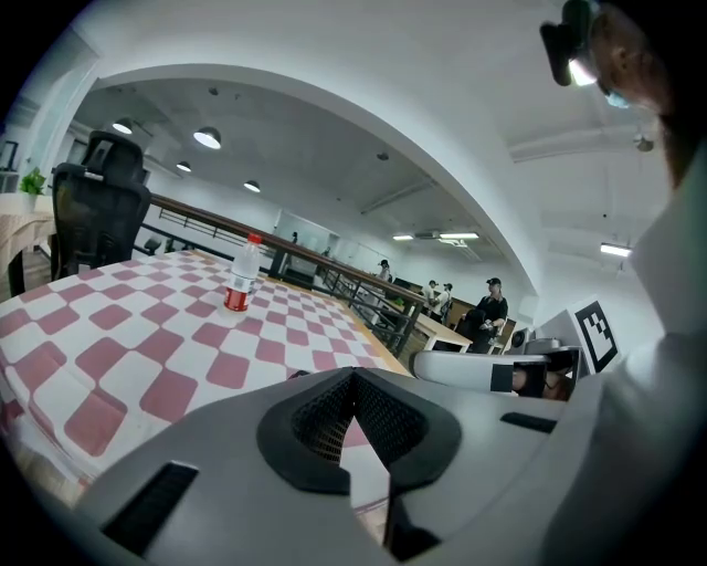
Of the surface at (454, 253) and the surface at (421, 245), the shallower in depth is the surface at (454, 253).
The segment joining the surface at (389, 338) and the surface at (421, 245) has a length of 5.3 meters.
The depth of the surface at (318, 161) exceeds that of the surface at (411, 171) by 0.6 meters.
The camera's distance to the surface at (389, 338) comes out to 1.7 meters.
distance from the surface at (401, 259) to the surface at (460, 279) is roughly 2.4 meters
